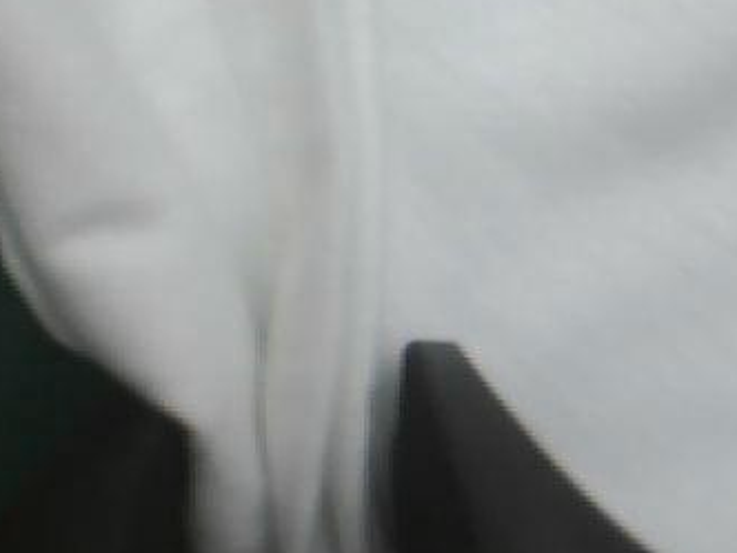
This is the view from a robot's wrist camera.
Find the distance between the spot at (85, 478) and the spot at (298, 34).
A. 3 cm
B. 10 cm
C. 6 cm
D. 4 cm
C
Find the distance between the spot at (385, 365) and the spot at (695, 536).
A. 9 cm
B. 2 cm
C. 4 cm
C
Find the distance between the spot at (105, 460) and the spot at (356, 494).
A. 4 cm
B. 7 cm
A
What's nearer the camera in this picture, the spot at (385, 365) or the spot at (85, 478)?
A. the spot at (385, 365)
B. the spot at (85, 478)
B
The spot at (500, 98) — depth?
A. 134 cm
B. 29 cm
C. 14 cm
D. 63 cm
C
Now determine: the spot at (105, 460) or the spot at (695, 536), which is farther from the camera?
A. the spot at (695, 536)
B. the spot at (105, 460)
A
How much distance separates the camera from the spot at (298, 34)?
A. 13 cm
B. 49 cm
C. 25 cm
A
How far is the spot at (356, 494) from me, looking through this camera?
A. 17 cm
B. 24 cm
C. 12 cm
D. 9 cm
C
